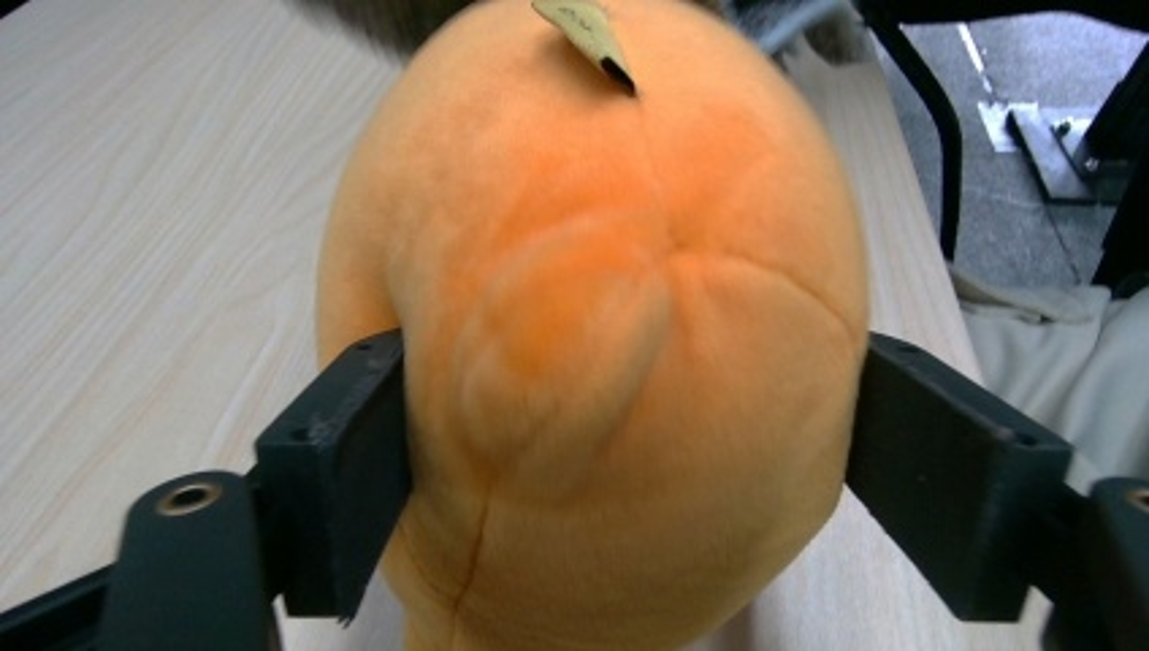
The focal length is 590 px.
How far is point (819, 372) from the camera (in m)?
0.078
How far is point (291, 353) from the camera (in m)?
0.202
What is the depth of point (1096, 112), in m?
1.265
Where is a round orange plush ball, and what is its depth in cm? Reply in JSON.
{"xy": [600, 240], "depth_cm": 7.2}
